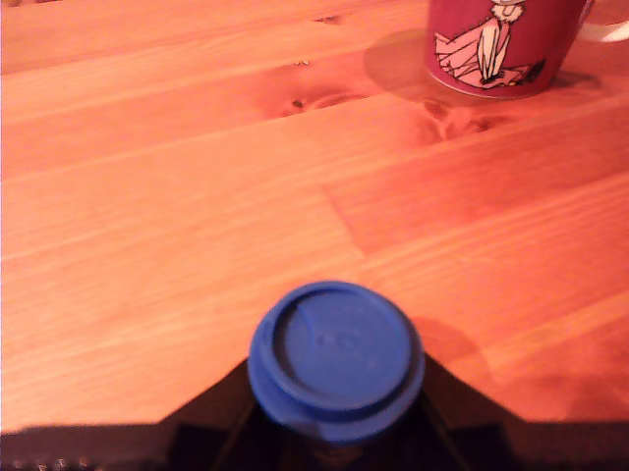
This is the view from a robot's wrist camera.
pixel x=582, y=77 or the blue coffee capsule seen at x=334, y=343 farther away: pixel x=582, y=77
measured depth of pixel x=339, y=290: 95 millimetres
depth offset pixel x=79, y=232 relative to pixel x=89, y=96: -60 millimetres
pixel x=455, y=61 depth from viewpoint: 220 millimetres
